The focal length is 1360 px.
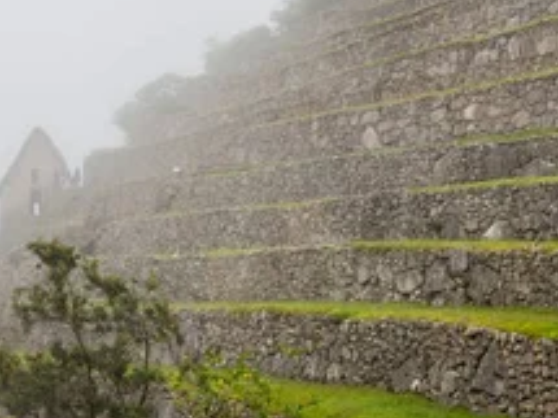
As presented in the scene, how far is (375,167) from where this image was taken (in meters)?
30.0

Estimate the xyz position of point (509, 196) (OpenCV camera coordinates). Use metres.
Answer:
(3.89, -0.22, 22.81)

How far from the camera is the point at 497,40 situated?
31.5 meters

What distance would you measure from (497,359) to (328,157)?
1512 centimetres

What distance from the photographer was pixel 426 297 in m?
22.7

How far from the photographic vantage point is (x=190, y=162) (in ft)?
144

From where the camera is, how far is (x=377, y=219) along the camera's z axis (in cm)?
2660

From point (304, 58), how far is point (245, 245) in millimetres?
13963

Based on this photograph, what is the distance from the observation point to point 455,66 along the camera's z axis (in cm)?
3245

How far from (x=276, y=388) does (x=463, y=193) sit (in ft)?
16.3

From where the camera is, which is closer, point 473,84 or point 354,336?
point 354,336

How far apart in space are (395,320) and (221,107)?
2895 cm

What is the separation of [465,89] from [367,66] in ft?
25.4

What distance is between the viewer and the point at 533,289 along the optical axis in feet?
66.3

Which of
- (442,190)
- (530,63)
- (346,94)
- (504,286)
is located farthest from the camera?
(346,94)

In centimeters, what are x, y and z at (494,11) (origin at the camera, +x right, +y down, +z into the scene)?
(552, -505, 3485)

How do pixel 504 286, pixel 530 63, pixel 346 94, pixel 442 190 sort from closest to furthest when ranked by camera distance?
1. pixel 504 286
2. pixel 442 190
3. pixel 530 63
4. pixel 346 94

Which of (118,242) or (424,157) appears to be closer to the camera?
(424,157)

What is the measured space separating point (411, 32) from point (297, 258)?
12.7 meters

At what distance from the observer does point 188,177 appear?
1608 inches

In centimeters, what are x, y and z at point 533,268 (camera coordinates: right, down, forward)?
(380, 89, 2022)

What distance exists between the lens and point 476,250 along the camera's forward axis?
2154 cm

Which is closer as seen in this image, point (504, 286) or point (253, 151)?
point (504, 286)
